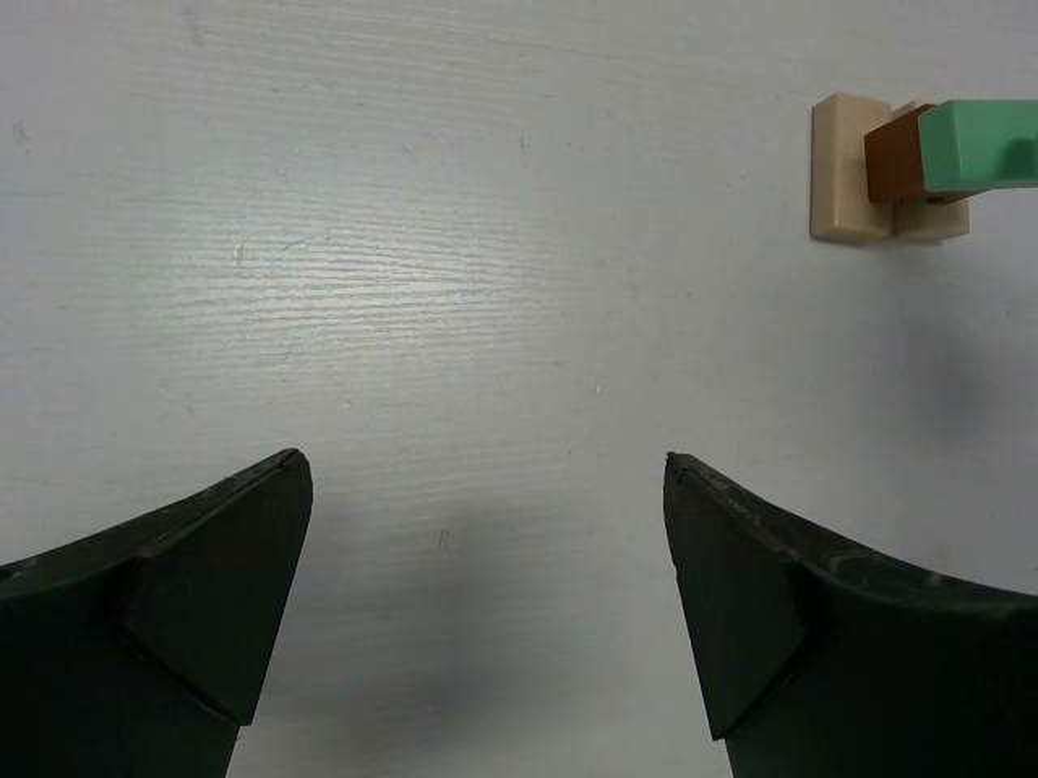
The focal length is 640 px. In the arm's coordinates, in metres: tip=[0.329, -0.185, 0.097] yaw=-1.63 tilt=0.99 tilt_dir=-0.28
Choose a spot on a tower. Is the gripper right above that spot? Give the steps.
Tower: at (896, 158)
Spot straight below the gripper: (420, 456)
Offset right in the picture ≈ 0.185 m
Offset up in the picture ≈ 0.120 m
Picture right, in the arm's axes = (cos(yaw), sin(yaw)) = (cos(-1.63), sin(-1.63)) = (-0.059, -0.998)
Picture up, in the arm's axes = (-sin(yaw), cos(yaw)) = (0.998, -0.059)
Move = offset right × picture right + offset up × picture up = 0.185 × (-0.059, -0.998) + 0.120 × (0.998, -0.059) = (0.109, -0.192) m
New position = tip + move = (0.329, -0.185) + (0.109, -0.192) = (0.438, -0.377) m
Length of the move = √(0.109² + (-0.192)²) = 0.221 m
Lined up (within 0.02 m)? 0.221 ≥ 0.02, so no
